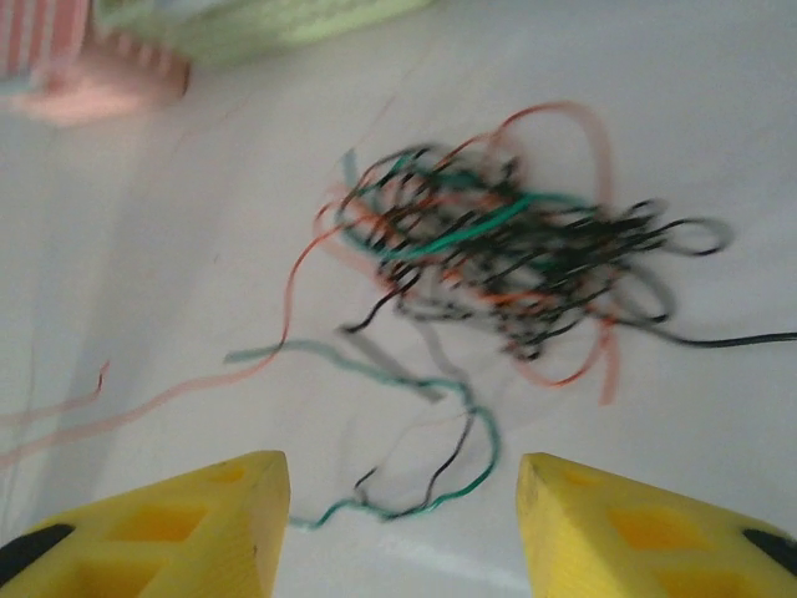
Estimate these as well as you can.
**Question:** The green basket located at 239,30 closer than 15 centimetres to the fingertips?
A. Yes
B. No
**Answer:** B. No

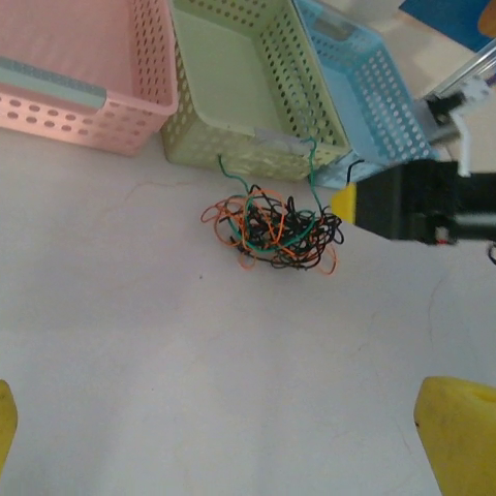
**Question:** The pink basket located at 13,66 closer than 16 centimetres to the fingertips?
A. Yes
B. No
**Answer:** B. No

